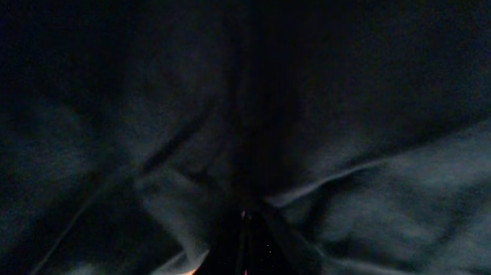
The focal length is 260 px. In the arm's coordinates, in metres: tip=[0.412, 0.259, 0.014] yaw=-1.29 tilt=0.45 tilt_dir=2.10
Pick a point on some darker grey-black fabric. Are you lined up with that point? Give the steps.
Darker grey-black fabric: pixel (297, 101)
Spot straight below the gripper: (263, 191)
Error right in the picture: about 0.006 m
Error up in the picture: about 0.036 m
Picture right, in the arm's axes = (cos(yaw), sin(yaw)) = (cos(-1.29), sin(-1.29)) = (0.277, -0.961)
Picture up, in the arm's axes = (-sin(yaw), cos(yaw)) = (0.961, 0.277)
Move = error right * picture right + error up * picture up = 0.006 * (0.277, -0.961) + 0.036 * (0.961, 0.277) = (0.036, 0.004) m
Goal = tip + move = (0.412, 0.259) + (0.036, 0.004) = (0.448, 0.263) m
Distance to move = sqrt(0.036^2 + 0.004^2) = 0.036 m
Lined up (within 0.02 m)? 0.036 >= 0.02, so no
